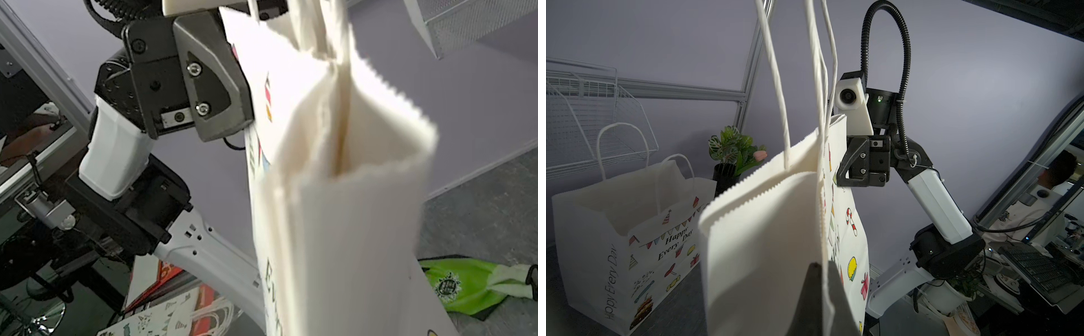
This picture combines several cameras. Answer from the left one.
- What is the depth value of the surface at (144, 208)?
- 0.590 m.
- Which of these two is further from the camera: the surface at (139, 181), the surface at (117, 8)?
- The surface at (139, 181).
- From where this photo was taken, how far away is the surface at (504, 165)?
- 0.782 m.
